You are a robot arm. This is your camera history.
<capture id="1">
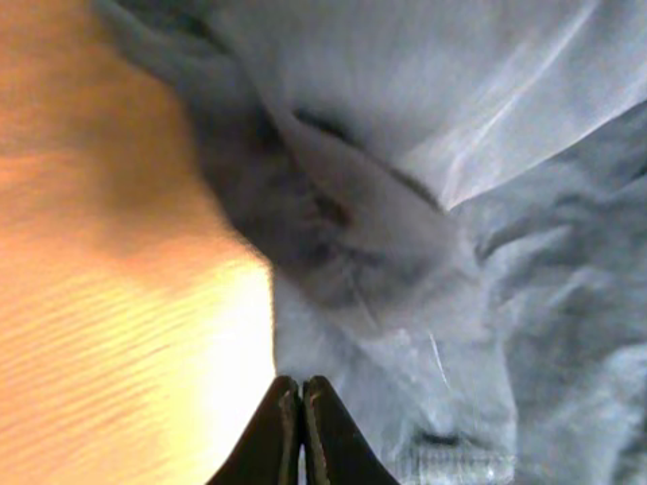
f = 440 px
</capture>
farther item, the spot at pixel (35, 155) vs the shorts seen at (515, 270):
shorts seen at (515, 270)
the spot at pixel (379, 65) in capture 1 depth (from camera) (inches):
6.8
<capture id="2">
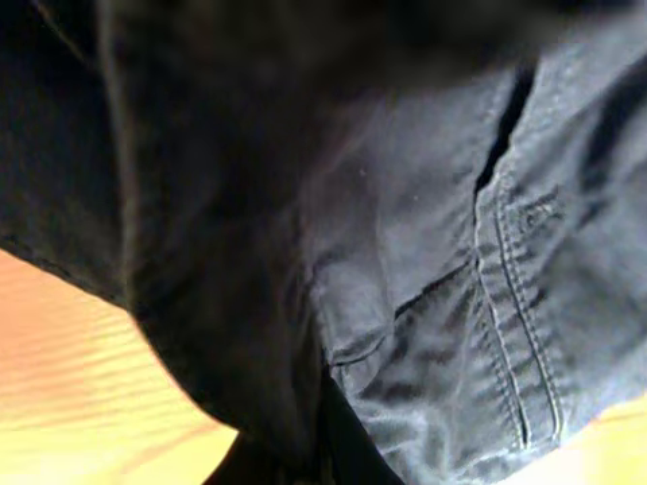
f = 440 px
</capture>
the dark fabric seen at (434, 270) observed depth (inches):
7.7
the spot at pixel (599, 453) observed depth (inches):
10.7
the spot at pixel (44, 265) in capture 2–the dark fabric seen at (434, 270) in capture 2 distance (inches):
6.3
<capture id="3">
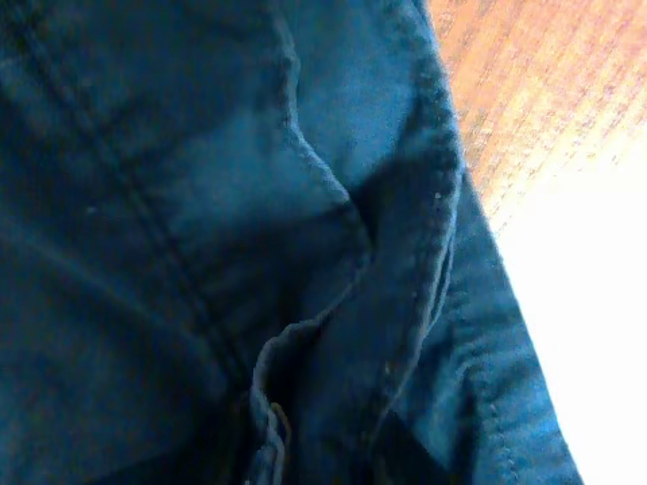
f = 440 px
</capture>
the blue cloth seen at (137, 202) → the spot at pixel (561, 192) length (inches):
3.5
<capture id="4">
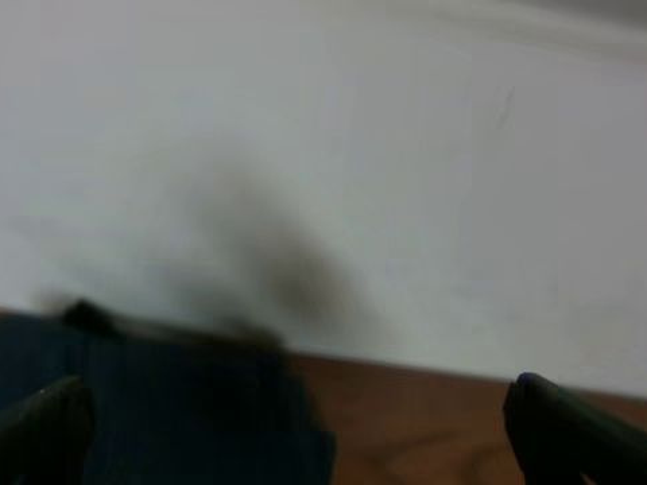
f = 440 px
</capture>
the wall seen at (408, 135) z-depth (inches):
11.4
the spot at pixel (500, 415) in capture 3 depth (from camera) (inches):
3.7
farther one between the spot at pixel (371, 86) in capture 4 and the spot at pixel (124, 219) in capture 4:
spot at pixel (124, 219) in capture 4
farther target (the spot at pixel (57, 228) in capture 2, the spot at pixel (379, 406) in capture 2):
spot at pixel (379, 406) in capture 2
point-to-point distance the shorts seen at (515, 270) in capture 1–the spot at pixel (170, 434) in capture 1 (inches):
6.2
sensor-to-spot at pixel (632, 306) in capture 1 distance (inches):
7.2
